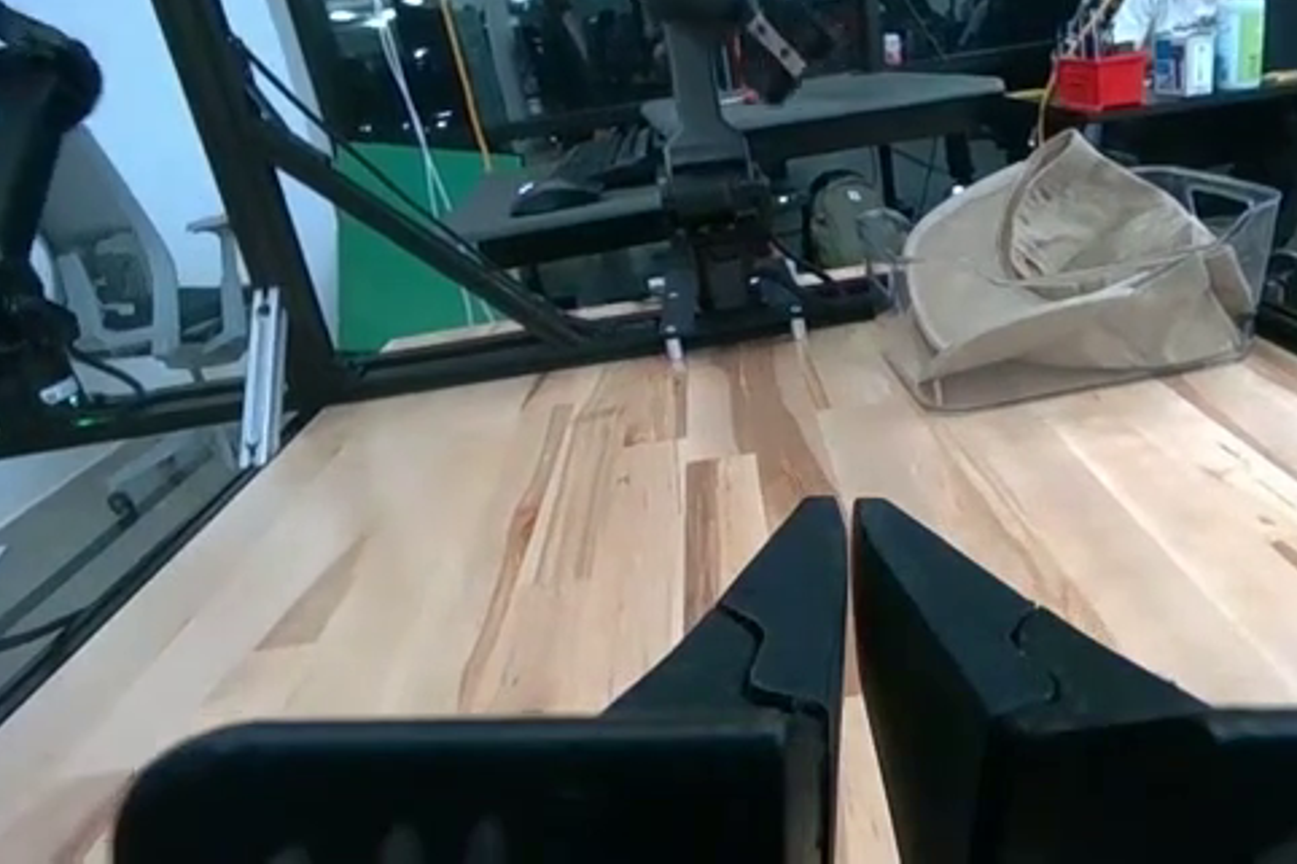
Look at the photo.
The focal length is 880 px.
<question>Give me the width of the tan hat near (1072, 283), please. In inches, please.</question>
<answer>About 8.5 in.</answer>
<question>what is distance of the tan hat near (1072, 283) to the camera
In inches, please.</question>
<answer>About 23.9 in.</answer>
